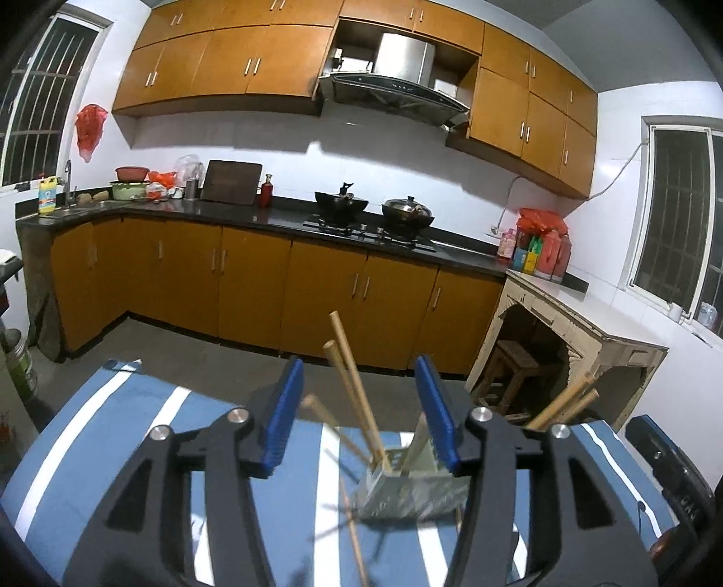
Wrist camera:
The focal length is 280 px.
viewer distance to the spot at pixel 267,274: 135 cm.
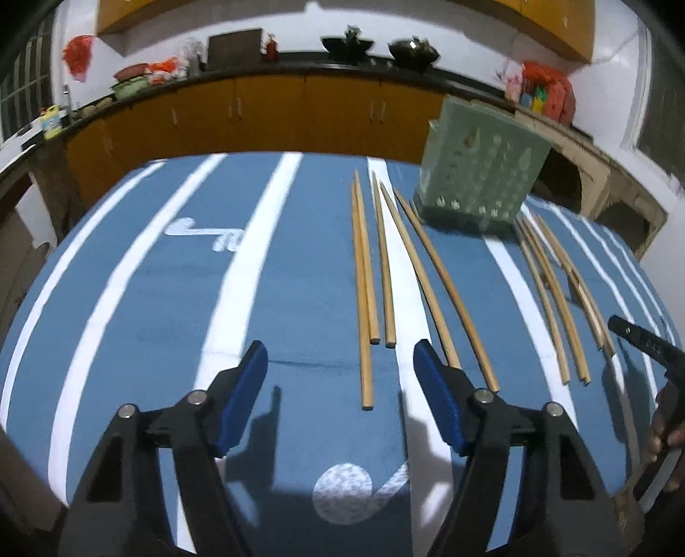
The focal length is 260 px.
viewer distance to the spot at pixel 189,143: 123 cm.
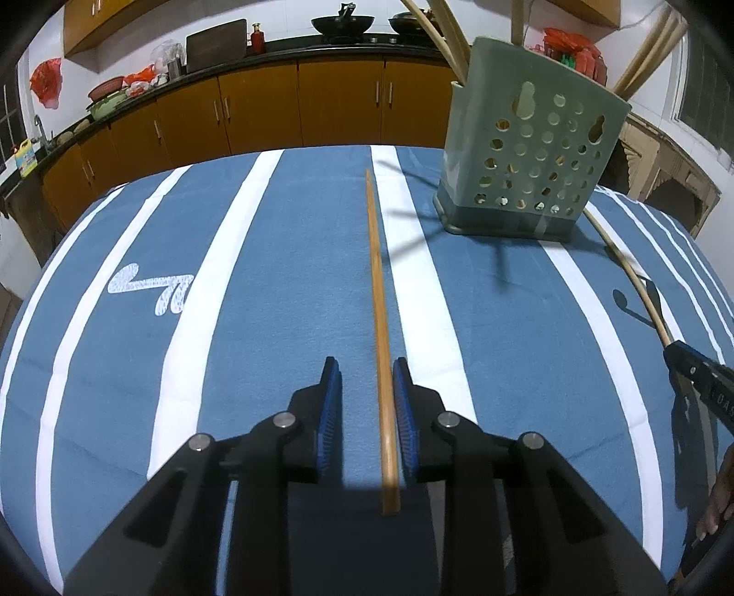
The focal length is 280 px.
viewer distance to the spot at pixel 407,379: 10 cm.
